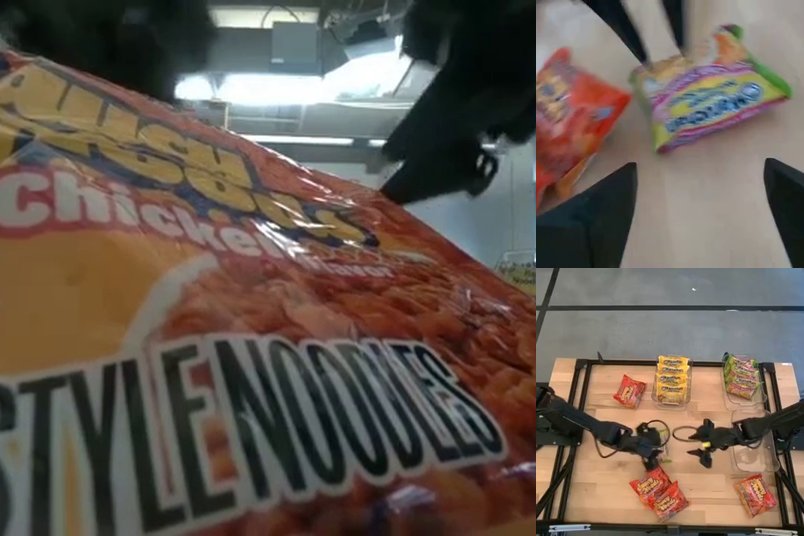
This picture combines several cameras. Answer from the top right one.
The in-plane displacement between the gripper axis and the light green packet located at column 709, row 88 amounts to 2.3 cm right and 1.4 cm up.
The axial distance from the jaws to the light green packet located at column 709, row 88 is 14.0 cm.
